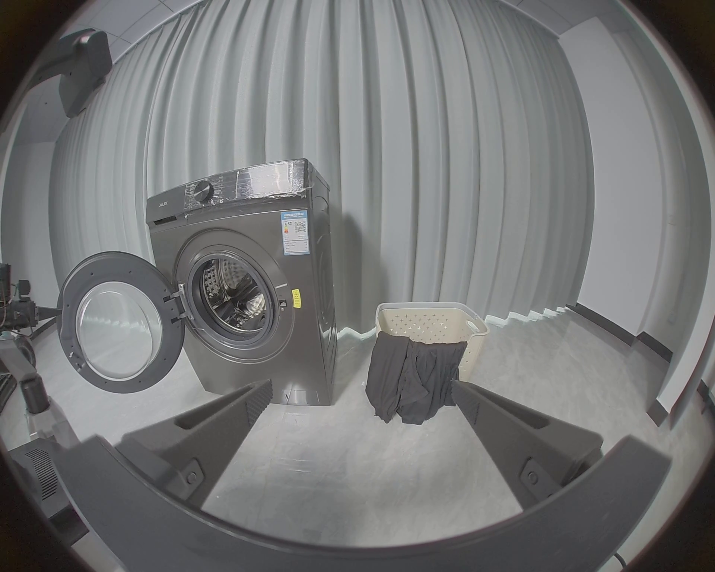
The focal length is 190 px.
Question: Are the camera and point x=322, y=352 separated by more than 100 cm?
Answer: nope

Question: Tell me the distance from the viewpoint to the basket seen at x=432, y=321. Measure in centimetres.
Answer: Maybe 79.9 cm.

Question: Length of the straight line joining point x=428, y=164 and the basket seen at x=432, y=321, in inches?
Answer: My estimate is 31.7 in.

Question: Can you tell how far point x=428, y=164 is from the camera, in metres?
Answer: Roughly 0.894 m from the viewpoint.

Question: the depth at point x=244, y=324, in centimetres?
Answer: 72.7 cm, roughly.

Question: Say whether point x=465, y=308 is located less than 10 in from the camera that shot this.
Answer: nope

